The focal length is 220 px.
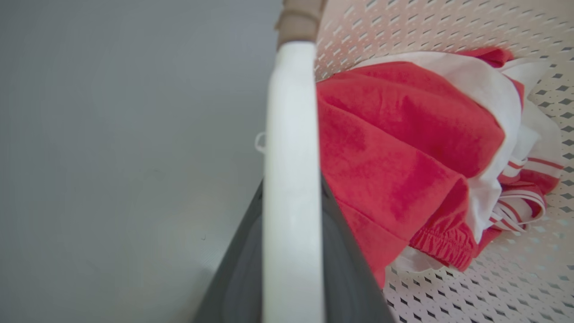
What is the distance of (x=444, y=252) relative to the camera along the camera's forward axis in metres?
0.146

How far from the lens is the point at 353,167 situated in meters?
0.126

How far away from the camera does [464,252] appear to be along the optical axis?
0.480 ft

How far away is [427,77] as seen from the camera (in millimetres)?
144

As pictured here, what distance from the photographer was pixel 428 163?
0.430 feet

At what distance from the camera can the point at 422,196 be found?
0.125 meters
